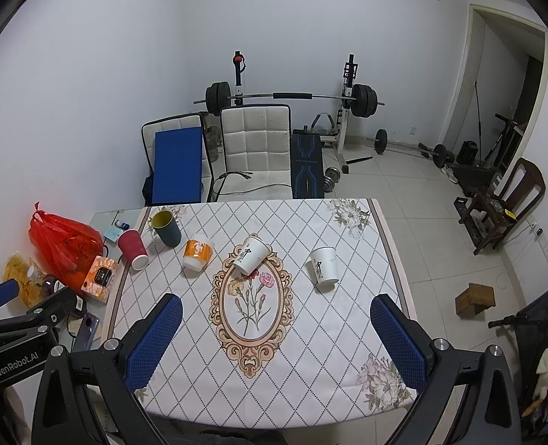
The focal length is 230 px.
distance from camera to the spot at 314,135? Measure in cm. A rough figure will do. approximately 204 cm
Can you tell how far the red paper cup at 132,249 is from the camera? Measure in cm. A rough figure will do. approximately 56 cm
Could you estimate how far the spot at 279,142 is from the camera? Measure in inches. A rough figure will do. approximately 49 in
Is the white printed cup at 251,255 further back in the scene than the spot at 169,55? no
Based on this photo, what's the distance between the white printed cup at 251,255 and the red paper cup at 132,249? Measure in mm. approximately 355 mm
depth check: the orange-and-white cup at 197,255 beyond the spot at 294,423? yes
